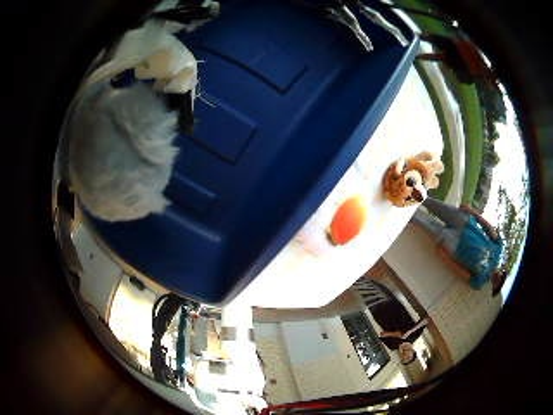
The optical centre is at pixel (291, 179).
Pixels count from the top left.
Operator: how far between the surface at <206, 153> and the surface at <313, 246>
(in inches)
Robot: Around 6.3 inches, point to point.
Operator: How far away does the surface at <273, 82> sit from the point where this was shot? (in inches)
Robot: 4.5 inches or so.
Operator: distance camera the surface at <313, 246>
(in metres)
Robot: Maybe 0.137 metres.
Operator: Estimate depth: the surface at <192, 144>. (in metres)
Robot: About 0.118 metres.
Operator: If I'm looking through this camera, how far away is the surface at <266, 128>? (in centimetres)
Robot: That's 13.2 centimetres.
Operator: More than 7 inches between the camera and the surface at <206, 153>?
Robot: No.
